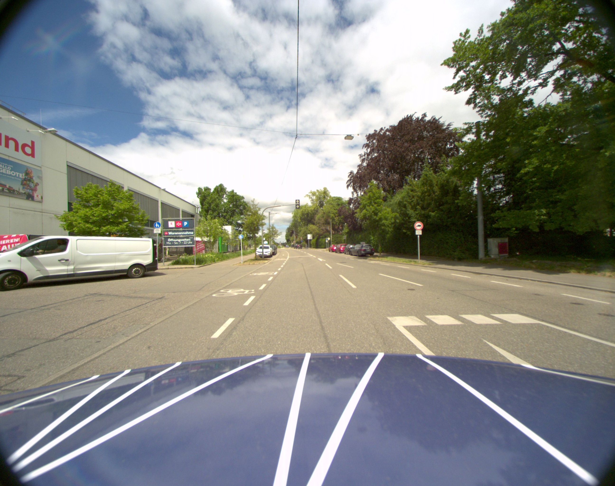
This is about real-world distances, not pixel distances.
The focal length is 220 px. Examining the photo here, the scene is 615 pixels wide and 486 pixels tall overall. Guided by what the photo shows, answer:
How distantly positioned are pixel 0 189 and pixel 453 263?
3115cm

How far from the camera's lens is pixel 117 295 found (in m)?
7.37

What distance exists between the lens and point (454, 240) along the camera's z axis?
15.3 meters

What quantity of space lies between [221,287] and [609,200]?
52.6 ft

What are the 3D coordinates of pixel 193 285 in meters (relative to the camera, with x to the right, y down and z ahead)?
(-5.00, 1.73, 9.35)

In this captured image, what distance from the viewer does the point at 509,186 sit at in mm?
16321

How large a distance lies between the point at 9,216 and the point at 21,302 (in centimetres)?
1563

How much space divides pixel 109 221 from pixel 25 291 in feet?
38.7

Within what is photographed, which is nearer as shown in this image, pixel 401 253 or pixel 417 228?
pixel 417 228

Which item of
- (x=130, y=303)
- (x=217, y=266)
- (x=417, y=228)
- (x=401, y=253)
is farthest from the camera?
(x=401, y=253)

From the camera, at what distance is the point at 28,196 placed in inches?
639

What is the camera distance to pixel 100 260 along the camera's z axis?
29.8 feet

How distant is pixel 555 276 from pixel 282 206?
65.7 ft

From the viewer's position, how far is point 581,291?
6.82m

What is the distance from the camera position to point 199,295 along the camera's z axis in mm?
7500

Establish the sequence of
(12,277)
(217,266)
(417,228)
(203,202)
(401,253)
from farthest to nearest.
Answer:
(203,202) > (401,253) > (217,266) > (417,228) > (12,277)

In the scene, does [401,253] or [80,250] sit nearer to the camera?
[80,250]

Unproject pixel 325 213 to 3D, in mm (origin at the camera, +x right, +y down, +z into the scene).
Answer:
(5144, -9535, 65155)

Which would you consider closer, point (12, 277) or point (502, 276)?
point (12, 277)

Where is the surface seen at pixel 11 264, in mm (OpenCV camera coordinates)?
(-9972, 625, 7253)

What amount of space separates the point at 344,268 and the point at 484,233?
10708 mm

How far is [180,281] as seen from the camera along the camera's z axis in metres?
10.2

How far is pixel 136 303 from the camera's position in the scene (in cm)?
633
